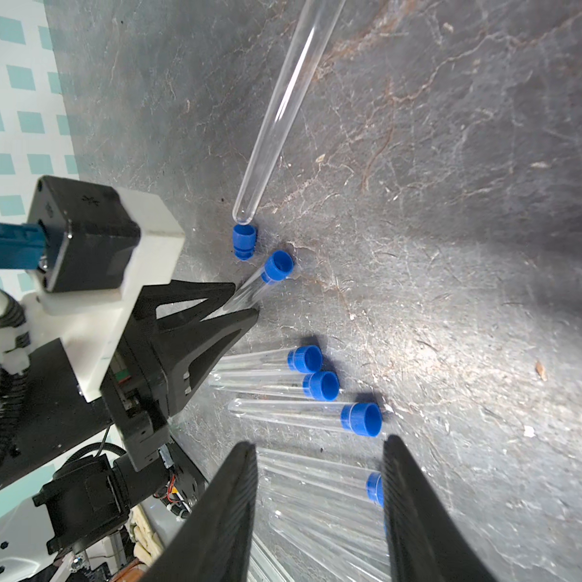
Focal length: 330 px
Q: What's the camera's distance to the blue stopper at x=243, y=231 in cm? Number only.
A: 21.6
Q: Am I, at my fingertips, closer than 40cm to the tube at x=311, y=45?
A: yes
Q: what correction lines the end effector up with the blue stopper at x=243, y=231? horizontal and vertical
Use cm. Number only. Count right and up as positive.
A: [-5.0, +1.9]
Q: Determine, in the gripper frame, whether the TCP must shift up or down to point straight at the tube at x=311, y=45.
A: up
